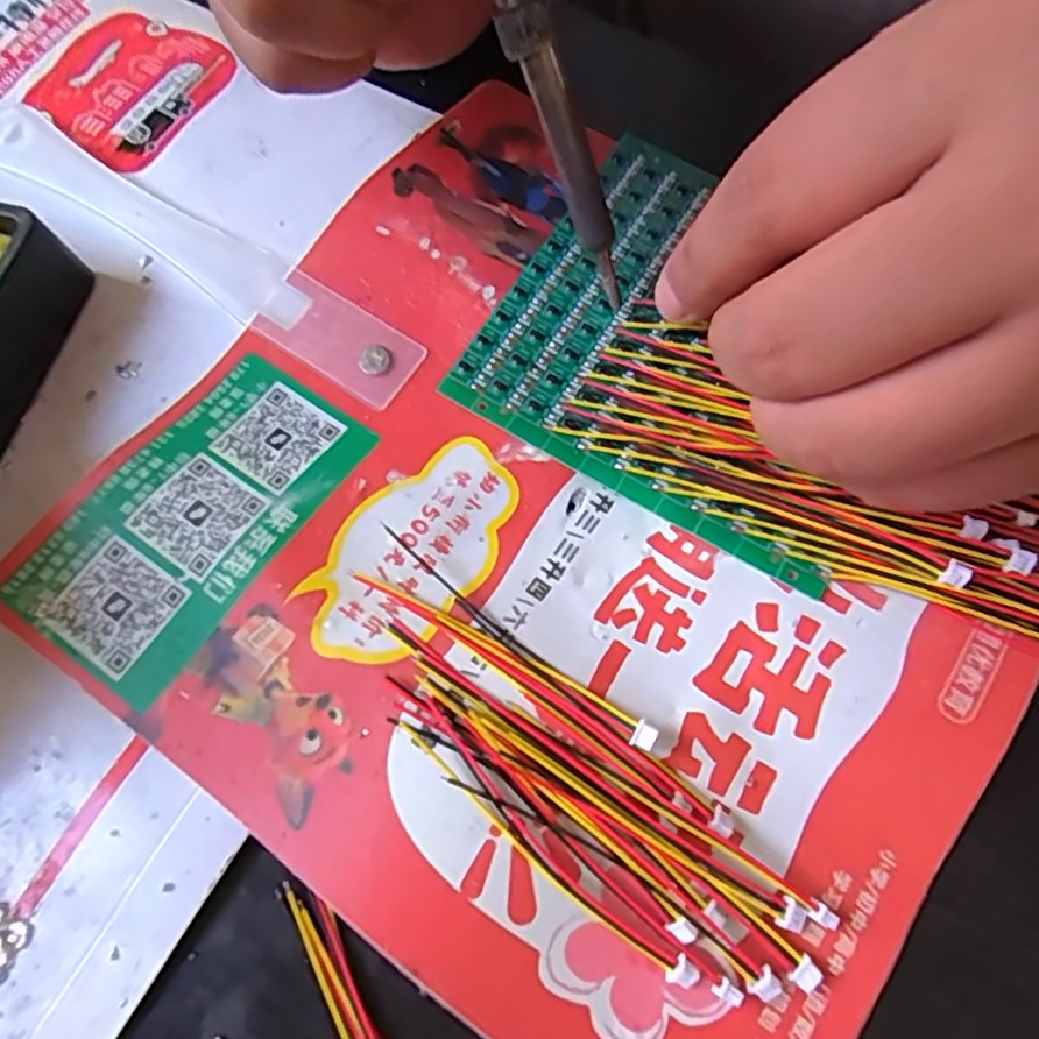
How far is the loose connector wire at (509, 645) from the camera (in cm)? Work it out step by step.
Edge pixels: (383, 529), (659, 737)
Real span ≈ 7.5 cm
Span in pixels = √((659 - 383)² + (737 - 529)²) = 346 px
Focal length ≈ 730 px
Distance from the camera = focal length × real span / span in pixels = 730 × 7.5 / 346 = 15.8 cm
